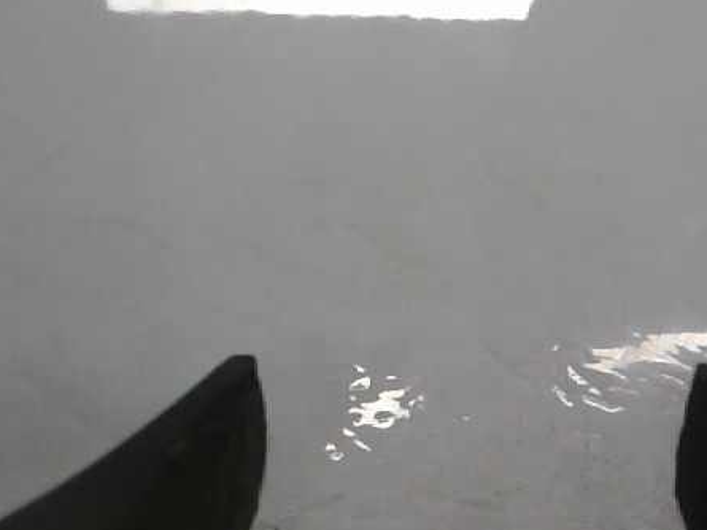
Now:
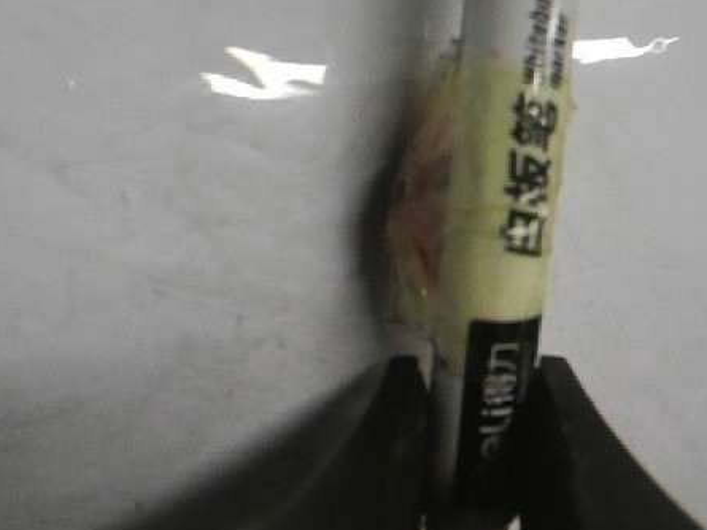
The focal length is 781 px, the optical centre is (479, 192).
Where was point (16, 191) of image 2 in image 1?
[481, 385]
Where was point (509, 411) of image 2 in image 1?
moved
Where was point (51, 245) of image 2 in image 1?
[493, 410]
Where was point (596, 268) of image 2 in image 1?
out of view
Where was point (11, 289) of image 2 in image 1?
[480, 431]
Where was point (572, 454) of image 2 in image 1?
on the gripper
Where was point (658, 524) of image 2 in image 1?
on the gripper
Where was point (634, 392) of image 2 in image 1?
out of view
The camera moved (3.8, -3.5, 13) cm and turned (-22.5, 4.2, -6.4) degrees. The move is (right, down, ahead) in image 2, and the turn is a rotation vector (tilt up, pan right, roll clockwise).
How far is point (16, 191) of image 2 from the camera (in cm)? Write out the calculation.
Same point in image 1: (481, 385)
Lens distortion: small
Corrected for the turn = (481, 385) rotated by (22.5, -4.2, 6.4) degrees = (419, 70)
Disparity in x = 419 - 16 = 403 px
Pixels from centre = 419 - 479 = -60 px
Depth = (focal length * move right - pixels from centre * move ahead) / disparity = (781 * 3.8 - (-60) * 13) / 403 = (2967.8 - (-780)) / 403 = 3747.8 / 403 = 9.3 cm
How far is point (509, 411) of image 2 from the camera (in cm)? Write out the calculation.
Same point in image 1: it moved, so can't triangulate
Estimated depth ≈ 10.1 cm
